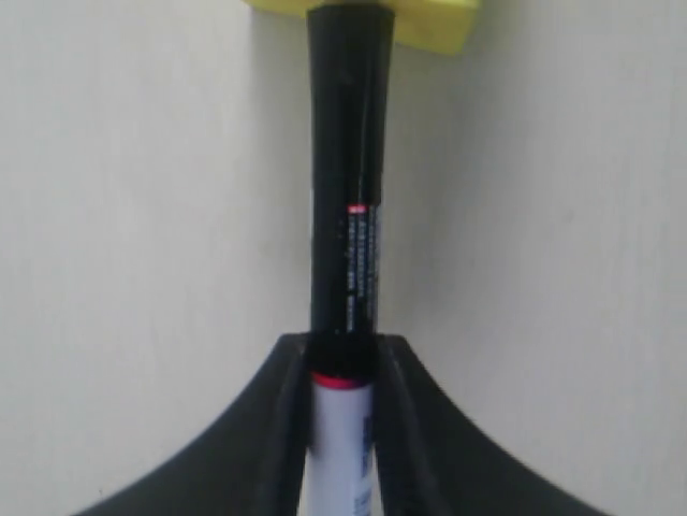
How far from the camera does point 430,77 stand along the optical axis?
143 mm

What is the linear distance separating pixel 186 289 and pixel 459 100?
0.101 metres

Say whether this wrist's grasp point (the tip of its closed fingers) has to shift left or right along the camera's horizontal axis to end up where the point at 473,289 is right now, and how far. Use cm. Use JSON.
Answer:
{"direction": "right", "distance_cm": 3.7}

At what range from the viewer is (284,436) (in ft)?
0.251

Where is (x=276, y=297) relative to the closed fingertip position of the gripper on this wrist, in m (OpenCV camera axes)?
(-0.022, -0.012, 0.045)

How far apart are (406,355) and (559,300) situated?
0.066 m

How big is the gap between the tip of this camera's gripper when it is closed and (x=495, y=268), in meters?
0.057

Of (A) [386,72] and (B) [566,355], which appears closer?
(A) [386,72]

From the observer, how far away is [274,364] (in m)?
0.099

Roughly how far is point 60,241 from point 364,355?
0.119 metres

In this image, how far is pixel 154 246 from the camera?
0.168m

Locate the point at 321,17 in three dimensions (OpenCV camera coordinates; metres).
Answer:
(-0.004, -0.041, 0.100)

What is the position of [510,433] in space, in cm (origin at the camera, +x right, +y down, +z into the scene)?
(5.1, 6.0, 15.9)

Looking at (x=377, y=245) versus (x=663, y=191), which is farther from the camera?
(x=663, y=191)

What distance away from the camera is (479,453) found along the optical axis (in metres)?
0.074

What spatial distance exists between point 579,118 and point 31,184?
0.542ft

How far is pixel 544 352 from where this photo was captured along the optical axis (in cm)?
15.3

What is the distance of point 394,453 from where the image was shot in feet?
0.284

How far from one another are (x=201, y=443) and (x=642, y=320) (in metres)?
0.125

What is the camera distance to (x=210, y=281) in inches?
6.57

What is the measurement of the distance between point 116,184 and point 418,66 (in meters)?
0.098

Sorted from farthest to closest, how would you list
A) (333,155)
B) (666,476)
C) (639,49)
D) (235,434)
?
(666,476) → (639,49) → (333,155) → (235,434)

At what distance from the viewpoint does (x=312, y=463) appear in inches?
4.48

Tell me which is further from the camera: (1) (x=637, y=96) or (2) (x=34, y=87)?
(2) (x=34, y=87)

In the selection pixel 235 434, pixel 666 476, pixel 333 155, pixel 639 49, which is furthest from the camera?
pixel 666 476

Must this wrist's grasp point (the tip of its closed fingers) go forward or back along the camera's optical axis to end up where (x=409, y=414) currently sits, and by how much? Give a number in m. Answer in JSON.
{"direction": "back", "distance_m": 0.036}

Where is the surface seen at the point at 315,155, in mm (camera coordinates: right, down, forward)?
(-5, -16, 106)
